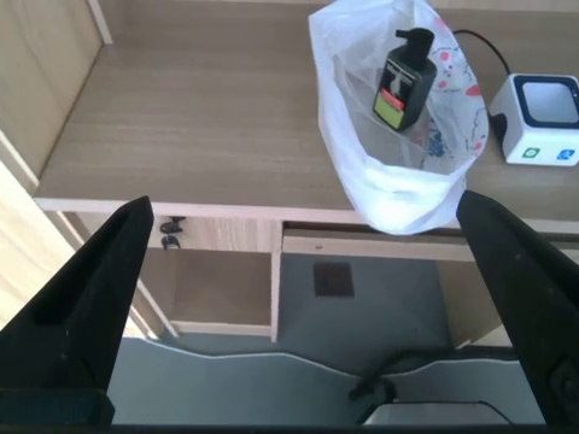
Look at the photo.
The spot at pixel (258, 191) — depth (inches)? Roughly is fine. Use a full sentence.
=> The spot at pixel (258, 191) has a depth from the camera of 20 inches.
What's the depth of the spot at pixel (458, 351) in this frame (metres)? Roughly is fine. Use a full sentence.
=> The spot at pixel (458, 351) appears at a camera distance of 1.15 metres.
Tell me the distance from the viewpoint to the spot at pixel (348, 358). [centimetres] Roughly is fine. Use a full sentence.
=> The spot at pixel (348, 358) is at a depth of 112 centimetres.
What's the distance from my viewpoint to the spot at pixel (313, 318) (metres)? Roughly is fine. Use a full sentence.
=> The estimated depth of the spot at pixel (313, 318) from the camera is 1.17 metres.
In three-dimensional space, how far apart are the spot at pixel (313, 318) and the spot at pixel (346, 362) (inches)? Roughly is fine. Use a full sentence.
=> The distance separating the spot at pixel (313, 318) and the spot at pixel (346, 362) is roughly 6 inches.
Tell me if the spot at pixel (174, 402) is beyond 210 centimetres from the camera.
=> no
